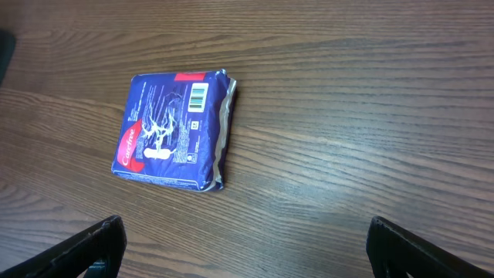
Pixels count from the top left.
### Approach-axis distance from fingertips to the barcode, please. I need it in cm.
19.3

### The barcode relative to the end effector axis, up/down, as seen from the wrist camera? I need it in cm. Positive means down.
-0.9

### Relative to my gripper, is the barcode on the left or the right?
left

